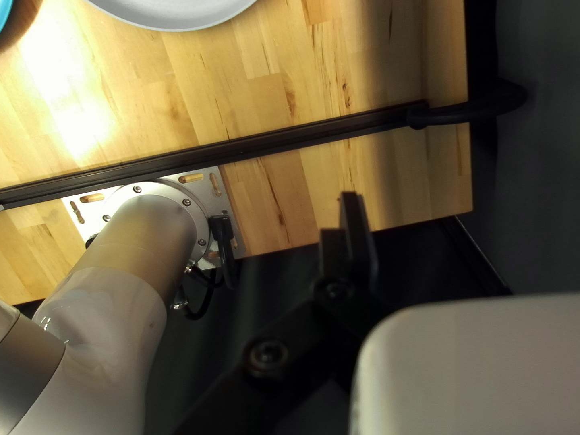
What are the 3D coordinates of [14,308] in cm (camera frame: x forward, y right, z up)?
(26.4, -16.5, -5.5)

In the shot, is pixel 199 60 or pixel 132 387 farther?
pixel 199 60

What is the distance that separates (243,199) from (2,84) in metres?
0.271

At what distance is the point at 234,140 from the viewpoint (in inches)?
18.68

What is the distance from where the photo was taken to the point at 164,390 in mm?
644

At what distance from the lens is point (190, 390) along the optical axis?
635 mm

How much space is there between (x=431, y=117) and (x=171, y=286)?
0.304m

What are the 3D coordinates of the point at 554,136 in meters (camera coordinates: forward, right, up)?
(0.426, 0.271, 0.083)

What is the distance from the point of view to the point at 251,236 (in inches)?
21.07

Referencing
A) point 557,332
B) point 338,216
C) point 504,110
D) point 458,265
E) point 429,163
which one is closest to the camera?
point 557,332

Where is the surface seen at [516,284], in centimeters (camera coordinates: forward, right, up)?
(59.4, 32.2, -9.5)

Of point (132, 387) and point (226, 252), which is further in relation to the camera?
point (226, 252)

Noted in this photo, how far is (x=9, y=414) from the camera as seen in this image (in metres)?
0.244

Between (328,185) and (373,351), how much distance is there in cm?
43.4

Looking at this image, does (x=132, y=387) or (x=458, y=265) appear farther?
(x=458, y=265)

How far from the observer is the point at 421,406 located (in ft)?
0.206

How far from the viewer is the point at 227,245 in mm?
526

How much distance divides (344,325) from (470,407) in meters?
0.037

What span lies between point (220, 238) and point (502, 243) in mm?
406

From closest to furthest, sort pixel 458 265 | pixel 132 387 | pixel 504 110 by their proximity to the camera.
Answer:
pixel 132 387
pixel 504 110
pixel 458 265

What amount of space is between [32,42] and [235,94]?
201mm

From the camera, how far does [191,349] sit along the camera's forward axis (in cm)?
69.8

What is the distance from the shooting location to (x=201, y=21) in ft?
1.315
